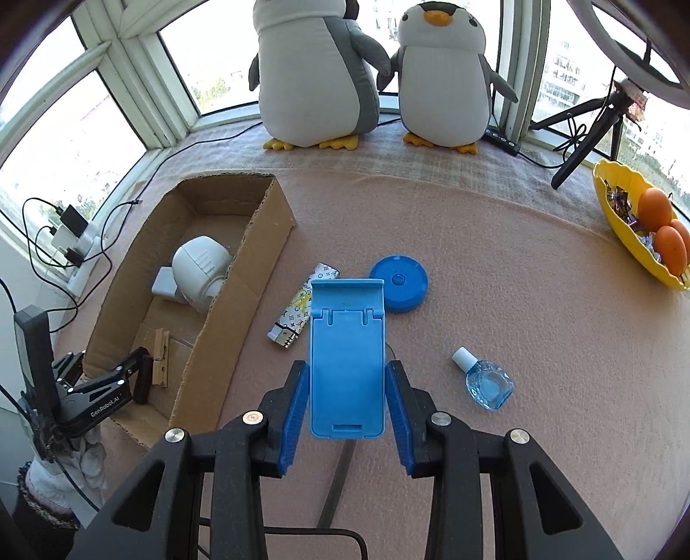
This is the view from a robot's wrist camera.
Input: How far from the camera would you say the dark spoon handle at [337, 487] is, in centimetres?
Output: Somewhere near 16.3 cm.
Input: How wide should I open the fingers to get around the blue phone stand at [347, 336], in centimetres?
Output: Roughly 3.5 cm.
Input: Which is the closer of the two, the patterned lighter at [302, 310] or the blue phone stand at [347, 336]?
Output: The closer one is the blue phone stand.
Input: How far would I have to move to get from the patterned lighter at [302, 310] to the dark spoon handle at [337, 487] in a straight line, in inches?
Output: Looks like 5.7 in.
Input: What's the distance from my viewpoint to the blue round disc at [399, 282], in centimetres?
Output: Somewhere near 21.3 cm.
